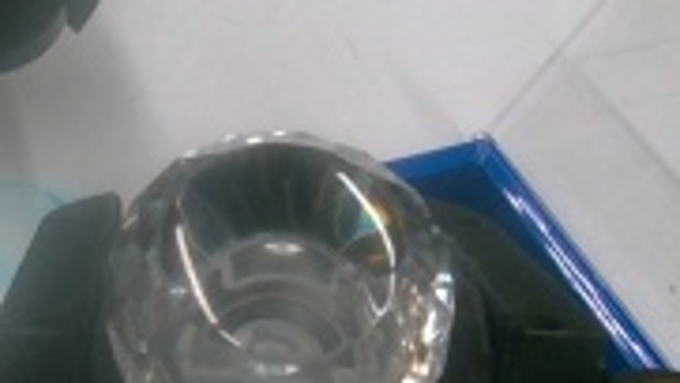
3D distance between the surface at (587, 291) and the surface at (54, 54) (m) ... 0.214
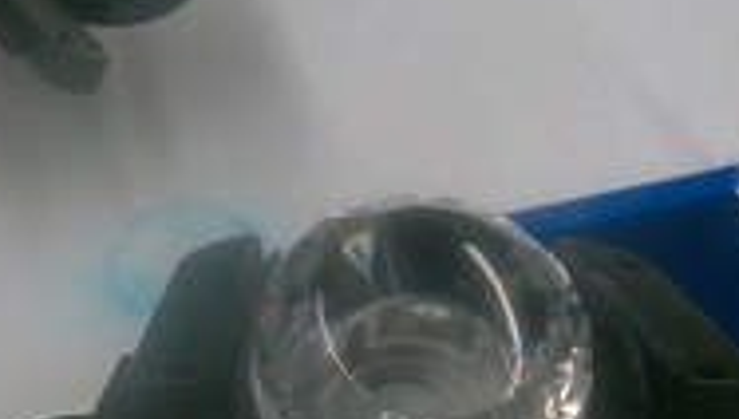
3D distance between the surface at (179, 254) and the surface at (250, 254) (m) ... 0.148
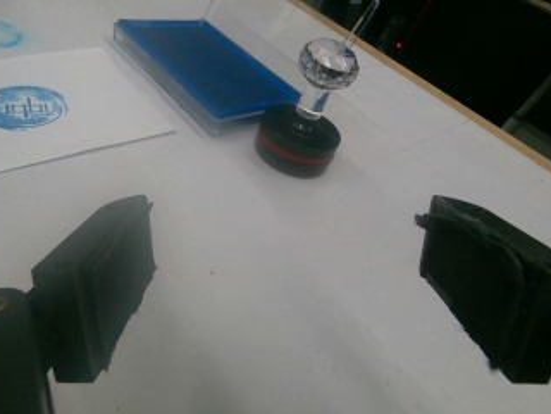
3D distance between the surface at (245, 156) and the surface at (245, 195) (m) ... 0.037
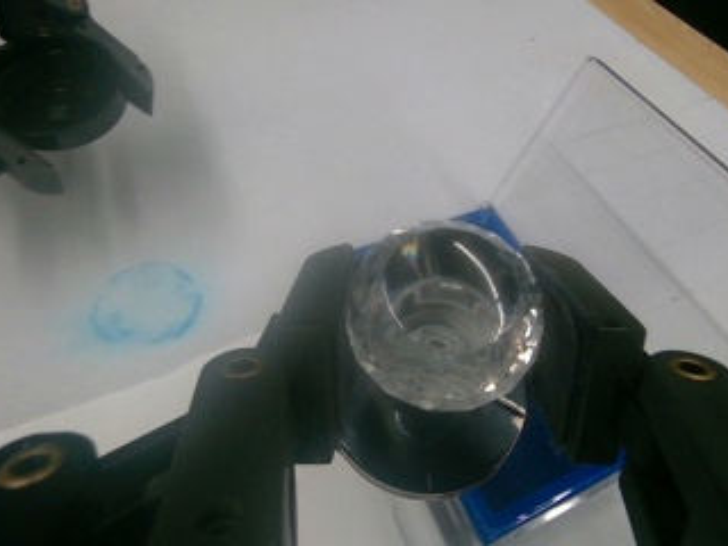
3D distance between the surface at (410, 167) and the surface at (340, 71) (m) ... 0.103
